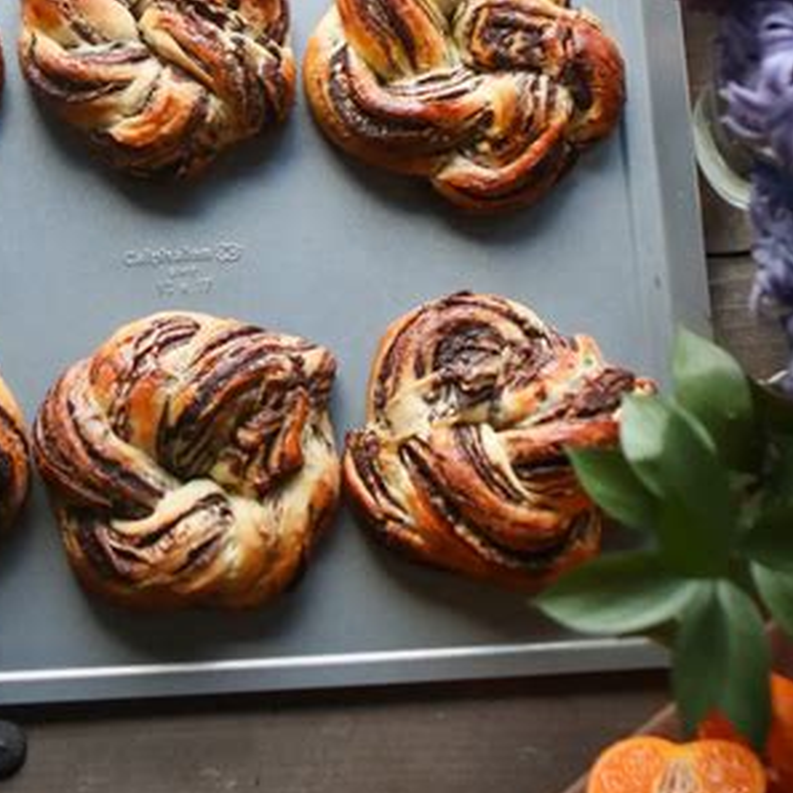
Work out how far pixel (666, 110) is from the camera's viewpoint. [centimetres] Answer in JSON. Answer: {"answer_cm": 117.3}
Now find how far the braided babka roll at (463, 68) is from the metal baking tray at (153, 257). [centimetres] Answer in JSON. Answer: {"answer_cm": 15.5}
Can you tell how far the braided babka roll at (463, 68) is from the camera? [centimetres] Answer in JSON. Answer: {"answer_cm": 116.3}
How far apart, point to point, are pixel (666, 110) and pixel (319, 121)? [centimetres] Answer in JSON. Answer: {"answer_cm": 14.9}
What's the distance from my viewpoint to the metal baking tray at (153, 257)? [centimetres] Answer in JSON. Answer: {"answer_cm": 116.6}
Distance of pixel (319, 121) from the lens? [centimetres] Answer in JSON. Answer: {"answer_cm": 117.6}
